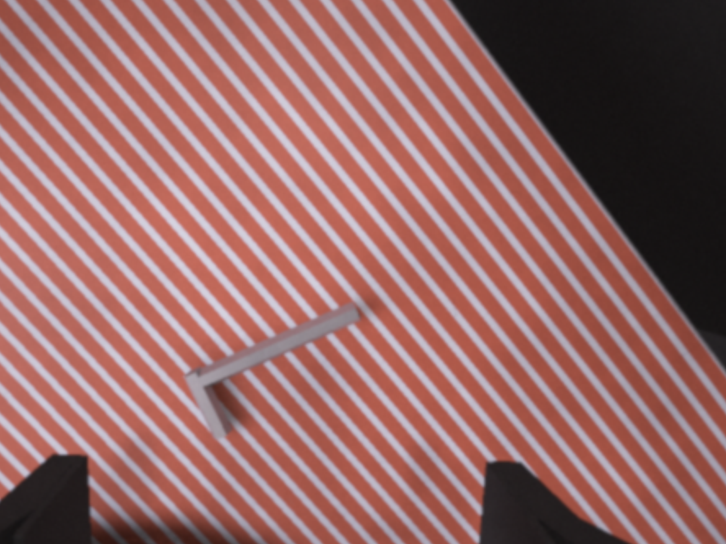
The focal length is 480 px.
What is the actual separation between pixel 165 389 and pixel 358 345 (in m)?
0.08

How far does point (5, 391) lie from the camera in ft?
0.58

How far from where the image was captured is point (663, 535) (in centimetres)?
23.0

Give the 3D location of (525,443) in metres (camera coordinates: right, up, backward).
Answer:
(0.066, -0.073, -0.215)

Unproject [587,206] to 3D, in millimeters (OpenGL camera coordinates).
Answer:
(87, 26, -206)

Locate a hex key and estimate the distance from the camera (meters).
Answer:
(259, 356), 0.185 meters

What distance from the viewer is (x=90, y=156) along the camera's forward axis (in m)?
0.17

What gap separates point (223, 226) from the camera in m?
0.18

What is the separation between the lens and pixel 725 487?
23.2cm

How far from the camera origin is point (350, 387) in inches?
7.87

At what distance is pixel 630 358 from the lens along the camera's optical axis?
8.55 inches

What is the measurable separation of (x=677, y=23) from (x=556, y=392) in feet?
0.96

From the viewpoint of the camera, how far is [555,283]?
0.21 metres
